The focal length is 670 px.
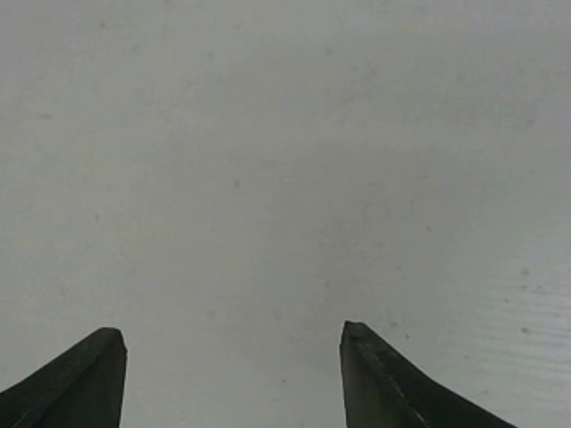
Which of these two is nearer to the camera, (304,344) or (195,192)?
(304,344)

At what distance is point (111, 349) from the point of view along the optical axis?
0.433ft

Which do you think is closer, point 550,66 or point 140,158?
point 550,66

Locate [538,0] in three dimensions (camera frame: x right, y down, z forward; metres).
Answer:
(0.107, -0.090, 0.292)

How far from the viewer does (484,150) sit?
0.278m

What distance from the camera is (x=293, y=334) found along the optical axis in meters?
0.280

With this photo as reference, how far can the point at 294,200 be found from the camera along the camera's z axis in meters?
0.301

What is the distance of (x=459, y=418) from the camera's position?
3.51 inches

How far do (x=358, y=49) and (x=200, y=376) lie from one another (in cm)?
16.7

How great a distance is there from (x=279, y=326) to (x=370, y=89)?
4.51 inches

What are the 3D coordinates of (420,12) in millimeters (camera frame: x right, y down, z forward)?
(61, -92, 312)

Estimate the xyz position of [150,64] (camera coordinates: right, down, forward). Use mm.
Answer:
(-73, -80, 361)

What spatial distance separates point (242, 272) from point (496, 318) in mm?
109

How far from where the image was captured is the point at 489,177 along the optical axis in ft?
0.895

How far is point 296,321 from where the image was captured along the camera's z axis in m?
0.282

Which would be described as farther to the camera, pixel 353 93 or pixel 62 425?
pixel 353 93

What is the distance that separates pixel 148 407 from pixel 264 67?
172mm

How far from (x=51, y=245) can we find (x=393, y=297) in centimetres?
18.3

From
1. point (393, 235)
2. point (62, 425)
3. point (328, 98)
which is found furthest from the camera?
point (328, 98)

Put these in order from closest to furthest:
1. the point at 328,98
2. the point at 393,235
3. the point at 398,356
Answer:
1. the point at 398,356
2. the point at 393,235
3. the point at 328,98

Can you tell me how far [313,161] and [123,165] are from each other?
0.104 m

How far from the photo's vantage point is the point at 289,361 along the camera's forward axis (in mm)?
277

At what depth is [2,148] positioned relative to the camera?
38.0 cm
